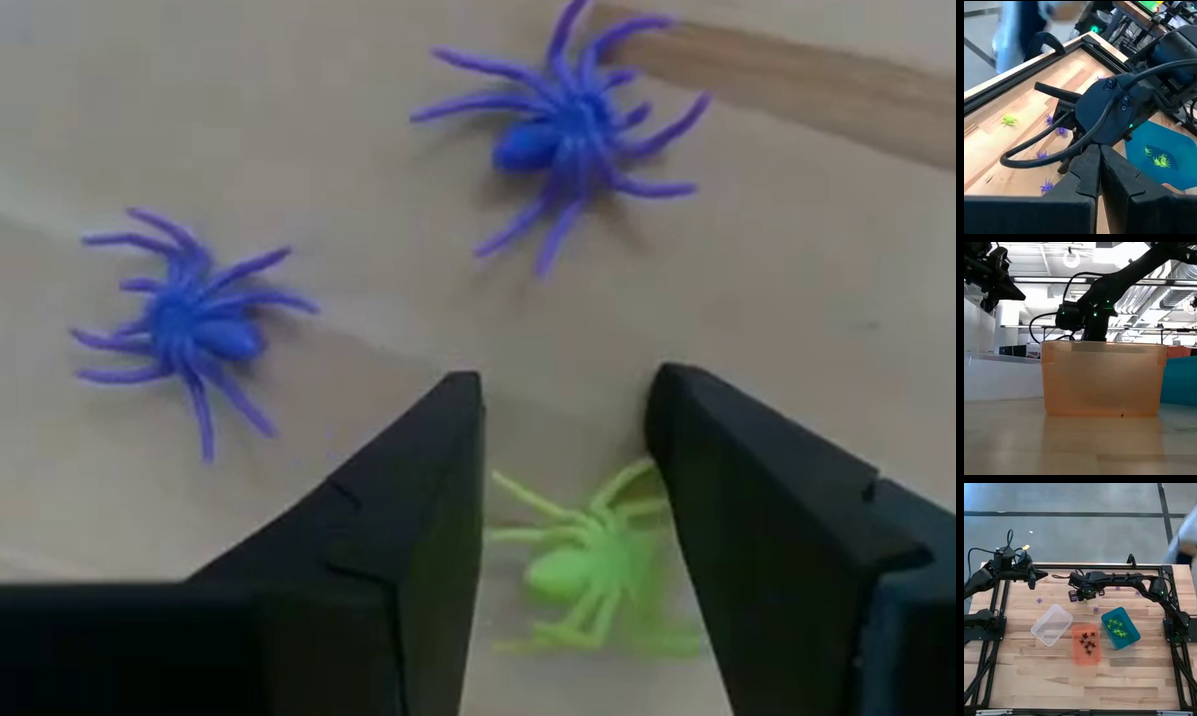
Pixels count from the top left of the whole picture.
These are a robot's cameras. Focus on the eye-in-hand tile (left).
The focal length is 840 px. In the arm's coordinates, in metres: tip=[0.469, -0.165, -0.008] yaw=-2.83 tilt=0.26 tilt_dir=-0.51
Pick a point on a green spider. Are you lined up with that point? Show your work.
Green spider: at (587, 569)
Going straight down, the gripper lands at: (590, 401)
Error right in the image ≈ 0.000 m
Error up in the image ≈ -0.023 m
Image right, in the arm's axes = (cos(yaw), sin(yaw)) = (cos(-2.83), sin(-2.83)) = (-0.952, -0.307)
Image up, in the arm's axes = (-sin(yaw), cos(yaw)) = (0.307, -0.952)
Move = error right × image right + error up × image up = 0.000 × (-0.952, -0.307) + (-0.023) × (0.307, -0.952) = (-0.007, 0.022) m
New position = tip + move = (0.469, -0.165) + (-0.007, 0.022) = (0.462, -0.143) m
Length of the move = √((-0.007)² + 0.022²) = 0.023 m
Lined up (within 0.02 m)? 0.023 ≥ 0.02, so no
